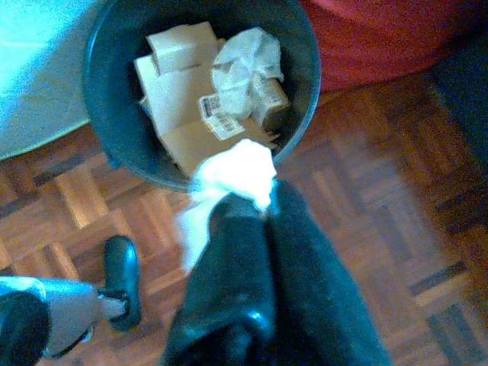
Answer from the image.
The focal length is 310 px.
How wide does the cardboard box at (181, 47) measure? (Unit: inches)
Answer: 2.4 inches.
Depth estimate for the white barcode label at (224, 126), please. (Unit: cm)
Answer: 49.5 centimetres.
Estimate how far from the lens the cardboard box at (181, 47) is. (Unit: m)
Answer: 0.464 metres.
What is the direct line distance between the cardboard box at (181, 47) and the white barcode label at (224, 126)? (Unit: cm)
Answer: 13.3 centimetres.
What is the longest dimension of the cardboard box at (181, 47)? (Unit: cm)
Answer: 10.0 centimetres.
